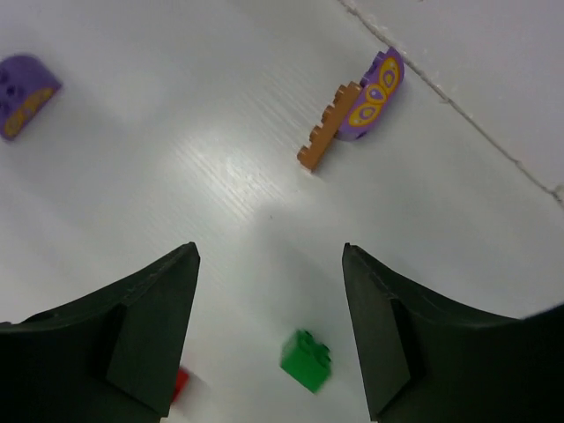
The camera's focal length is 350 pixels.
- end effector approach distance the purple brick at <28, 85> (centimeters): 14.9
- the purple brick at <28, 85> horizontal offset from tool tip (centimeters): left 17.9
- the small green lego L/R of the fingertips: right
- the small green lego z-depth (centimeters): 23.3
